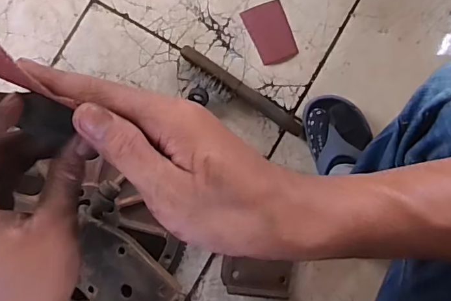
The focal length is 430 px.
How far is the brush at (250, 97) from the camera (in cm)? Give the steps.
Edge pixels: (181, 49), (304, 133)
Real size parallel to the image plane ≈ 25.4 cm
Size in the image = √((304 - 181)² + (133 - 49)²) = 149 px
Distance from the camera = focal length × real size / size in the image = 430 × 25.4 / 149 = 73.3 cm
